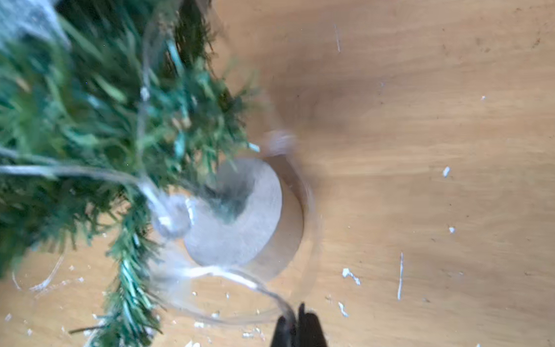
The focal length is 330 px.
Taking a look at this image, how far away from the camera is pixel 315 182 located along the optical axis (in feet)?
1.036

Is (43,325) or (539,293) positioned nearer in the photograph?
(539,293)

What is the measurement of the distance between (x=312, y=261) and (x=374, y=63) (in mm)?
205

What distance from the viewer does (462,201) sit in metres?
0.257

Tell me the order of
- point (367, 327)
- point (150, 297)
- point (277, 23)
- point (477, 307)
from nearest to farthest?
point (150, 297) → point (477, 307) → point (367, 327) → point (277, 23)

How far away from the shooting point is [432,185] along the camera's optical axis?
0.271 meters

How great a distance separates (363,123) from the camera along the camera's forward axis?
322 millimetres

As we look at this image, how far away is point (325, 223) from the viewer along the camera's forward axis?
11.62 inches

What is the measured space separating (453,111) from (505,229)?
0.339 ft

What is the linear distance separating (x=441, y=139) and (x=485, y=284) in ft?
0.369

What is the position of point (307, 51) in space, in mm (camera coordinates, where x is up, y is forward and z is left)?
(140, 395, -38)

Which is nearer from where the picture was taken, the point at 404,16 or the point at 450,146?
the point at 450,146

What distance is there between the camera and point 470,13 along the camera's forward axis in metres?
0.324

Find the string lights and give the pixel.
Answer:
(15, 162)

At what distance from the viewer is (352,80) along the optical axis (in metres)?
0.349

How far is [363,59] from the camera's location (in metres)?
0.355

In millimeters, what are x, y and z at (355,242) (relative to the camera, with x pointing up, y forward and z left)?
(-52, 278, -65)

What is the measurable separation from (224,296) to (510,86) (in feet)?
1.002
